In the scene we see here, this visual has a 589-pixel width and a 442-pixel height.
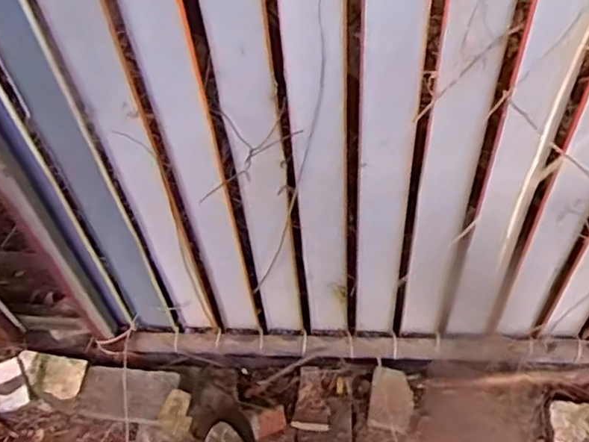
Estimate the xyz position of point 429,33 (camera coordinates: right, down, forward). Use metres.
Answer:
(0.170, -0.236, 0.741)

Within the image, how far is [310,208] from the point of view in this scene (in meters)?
1.036

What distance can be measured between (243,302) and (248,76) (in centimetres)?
62.4

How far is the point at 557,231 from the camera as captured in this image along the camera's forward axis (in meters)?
1.007

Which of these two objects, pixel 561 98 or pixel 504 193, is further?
pixel 504 193

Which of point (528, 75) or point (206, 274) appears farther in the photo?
point (206, 274)

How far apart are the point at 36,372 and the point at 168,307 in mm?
374

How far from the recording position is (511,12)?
702 mm

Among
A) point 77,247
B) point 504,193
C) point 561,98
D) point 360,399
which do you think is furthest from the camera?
point 360,399

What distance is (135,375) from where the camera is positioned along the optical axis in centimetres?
138.7

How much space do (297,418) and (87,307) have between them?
0.528 m

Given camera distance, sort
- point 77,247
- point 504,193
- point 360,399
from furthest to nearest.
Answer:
point 360,399 > point 77,247 > point 504,193

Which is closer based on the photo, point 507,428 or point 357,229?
point 357,229

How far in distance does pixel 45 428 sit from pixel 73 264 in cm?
48.5

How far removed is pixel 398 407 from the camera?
1.268m

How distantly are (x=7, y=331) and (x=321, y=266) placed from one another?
824 mm

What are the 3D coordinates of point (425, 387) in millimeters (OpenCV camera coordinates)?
(295, 377, 1330)

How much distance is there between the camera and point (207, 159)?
0.969 m

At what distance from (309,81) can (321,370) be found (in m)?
0.783

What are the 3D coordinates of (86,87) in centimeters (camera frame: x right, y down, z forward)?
(-30.0, -19.2, 84.5)

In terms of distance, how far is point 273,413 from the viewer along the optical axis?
4.110 ft

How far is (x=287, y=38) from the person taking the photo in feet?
2.510

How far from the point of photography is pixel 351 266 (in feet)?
3.833
